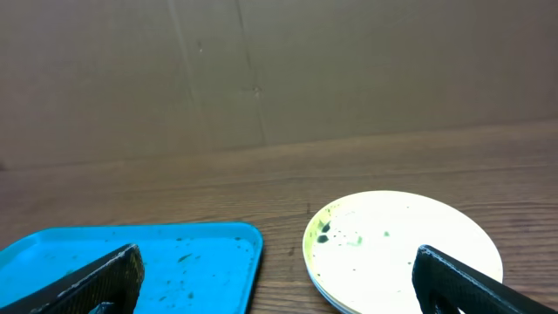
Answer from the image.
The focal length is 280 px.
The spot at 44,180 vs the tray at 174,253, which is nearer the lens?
The tray at 174,253
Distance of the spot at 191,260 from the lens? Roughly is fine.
~36 cm
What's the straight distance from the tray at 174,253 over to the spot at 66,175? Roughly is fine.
~53 cm
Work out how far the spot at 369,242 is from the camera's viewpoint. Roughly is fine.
~33 cm
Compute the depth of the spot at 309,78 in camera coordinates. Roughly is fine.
~57 cm
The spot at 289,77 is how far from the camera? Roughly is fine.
~58 cm
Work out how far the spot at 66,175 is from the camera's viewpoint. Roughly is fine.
~71 cm
